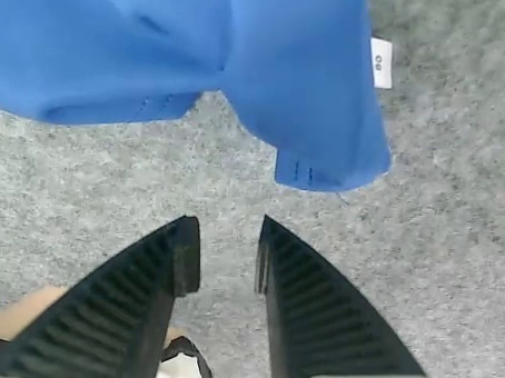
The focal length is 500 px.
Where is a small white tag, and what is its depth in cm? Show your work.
Pixel: (382, 49)
Opposite edges: (382, 39), (382, 88)
Size in the image = 88 - 39 = 49 px
Actual size ≈ 1.8 cm
Depth = focal length × actual size / size in the image = 500 × 1.8 / 49 = 18.4 cm
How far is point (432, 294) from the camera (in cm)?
23.1
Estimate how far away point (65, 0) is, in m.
0.161
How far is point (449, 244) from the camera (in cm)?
21.5
